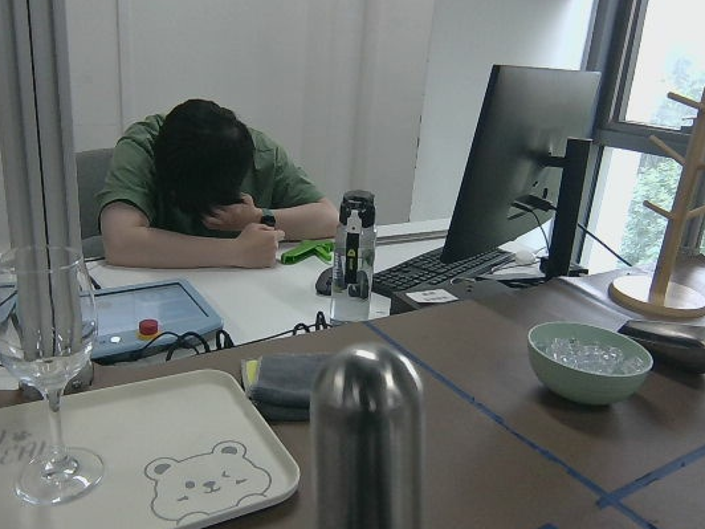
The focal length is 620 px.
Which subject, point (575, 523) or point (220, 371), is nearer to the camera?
point (575, 523)

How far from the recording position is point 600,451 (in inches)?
24.28

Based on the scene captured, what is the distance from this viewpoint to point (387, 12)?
2.40 metres

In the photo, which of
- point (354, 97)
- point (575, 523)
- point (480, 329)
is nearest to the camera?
point (575, 523)

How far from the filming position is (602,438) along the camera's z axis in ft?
2.10

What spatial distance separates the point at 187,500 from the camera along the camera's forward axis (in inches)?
19.63

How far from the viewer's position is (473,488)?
1.797 feet

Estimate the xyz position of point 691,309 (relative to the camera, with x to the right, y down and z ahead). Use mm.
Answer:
(527, 70, 982)

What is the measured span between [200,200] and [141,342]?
0.49 metres

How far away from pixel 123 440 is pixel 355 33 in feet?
7.44

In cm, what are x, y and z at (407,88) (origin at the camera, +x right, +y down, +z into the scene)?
(21.2, -68.1, 239.7)

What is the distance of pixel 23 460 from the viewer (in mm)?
526

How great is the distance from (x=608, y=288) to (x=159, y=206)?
93.8cm

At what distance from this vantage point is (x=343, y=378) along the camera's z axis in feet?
0.37

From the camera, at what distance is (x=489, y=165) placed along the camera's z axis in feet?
3.26

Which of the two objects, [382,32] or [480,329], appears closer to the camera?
[480,329]

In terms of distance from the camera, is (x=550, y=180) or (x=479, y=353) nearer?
(x=479, y=353)

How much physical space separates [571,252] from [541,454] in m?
0.63

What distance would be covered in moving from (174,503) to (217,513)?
46mm

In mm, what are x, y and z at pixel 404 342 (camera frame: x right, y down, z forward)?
(68, 103, 811)

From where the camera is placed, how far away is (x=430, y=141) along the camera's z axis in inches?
96.34

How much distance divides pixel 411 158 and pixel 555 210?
126.3cm

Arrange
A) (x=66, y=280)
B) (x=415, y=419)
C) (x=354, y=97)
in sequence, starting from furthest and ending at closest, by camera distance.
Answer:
(x=354, y=97) → (x=66, y=280) → (x=415, y=419)
